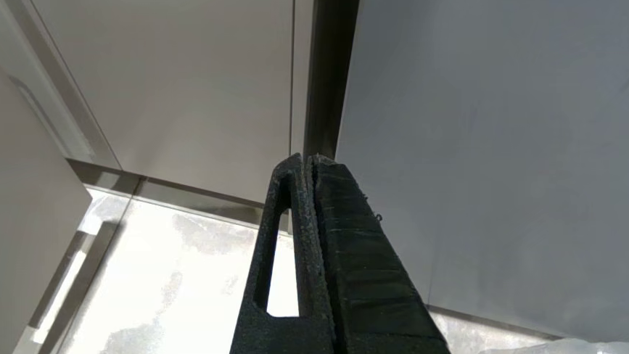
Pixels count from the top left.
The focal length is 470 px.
What's the depth to the point at (183, 318)?
a. 117.7 cm
b. 78.5 cm
b
Is the point at (133, 310) less than 200 cm from the camera?
a. Yes
b. No
a
I'd like the distance from the camera to the point at (146, 239).
a. 170.2 cm
b. 22.8 cm
c. 44.5 cm
d. 87.0 cm
d
I'd like the distance from the camera to the point at (196, 264).
a. 175.2 cm
b. 84.5 cm
b
Tell me the distance from the viewpoint to the point at (51, 307).
a. 139.5 cm
b. 23.0 cm
c. 42.0 cm
d. 76.5 cm
d
Between the point at (146, 239) and the point at (133, 310), what's the distance?
a. 14.0 cm
b. 22.3 cm
a
How far are the point at (166, 250) and the point at (51, 307) from each other?
a. 36.8 cm
b. 12.8 cm
c. 21.7 cm
c
